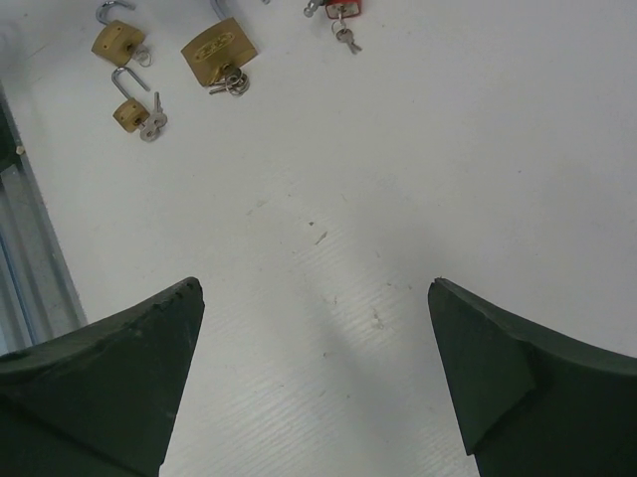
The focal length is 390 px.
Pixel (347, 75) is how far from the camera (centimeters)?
Around 37.2 cm.
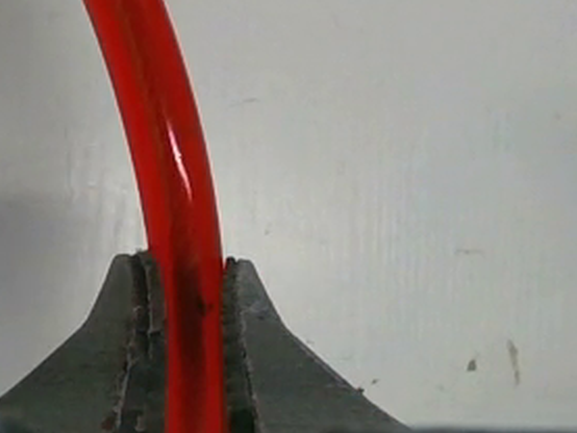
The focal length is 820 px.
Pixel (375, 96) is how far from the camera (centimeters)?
Around 24.7 cm.
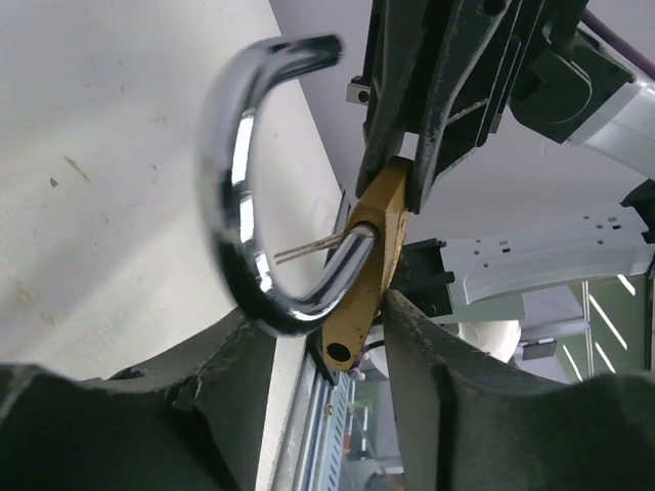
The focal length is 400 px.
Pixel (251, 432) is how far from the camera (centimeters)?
Around 9.8 cm.
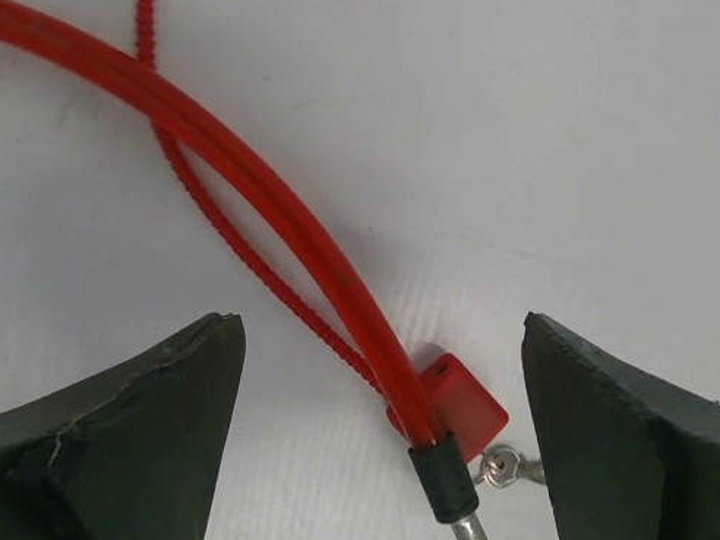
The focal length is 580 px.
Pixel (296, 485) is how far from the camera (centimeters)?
Around 20.9 cm.
